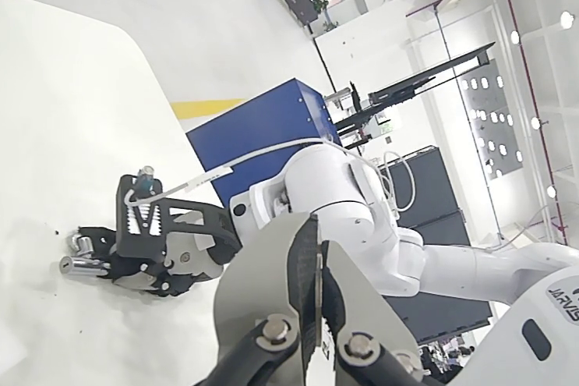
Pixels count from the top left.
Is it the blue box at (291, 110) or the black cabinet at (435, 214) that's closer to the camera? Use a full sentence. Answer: Weighing the blue box at (291, 110) against the black cabinet at (435, 214) for camera distance, the nearer is the blue box.
